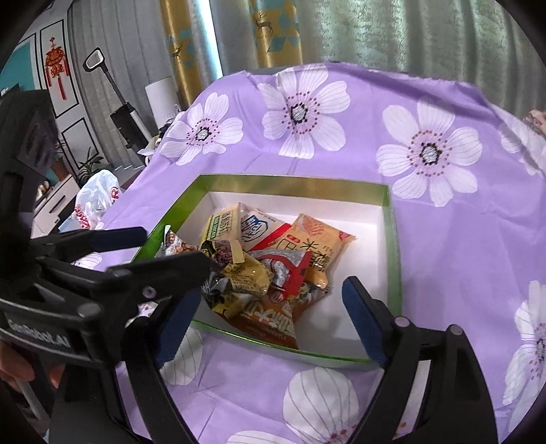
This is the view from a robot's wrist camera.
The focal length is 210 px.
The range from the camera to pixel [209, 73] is 0.797 metres.
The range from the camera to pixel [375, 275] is 0.221 metres.
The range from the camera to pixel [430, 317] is 0.165 metres.
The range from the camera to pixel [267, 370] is 0.166 metres.
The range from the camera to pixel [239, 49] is 0.713 metres.
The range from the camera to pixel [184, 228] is 0.282 metres.
